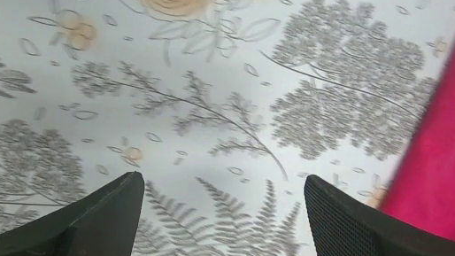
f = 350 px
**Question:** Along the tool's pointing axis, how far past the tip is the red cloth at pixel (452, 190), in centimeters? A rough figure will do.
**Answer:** 4 centimeters

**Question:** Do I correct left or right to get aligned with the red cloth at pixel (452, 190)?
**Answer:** right

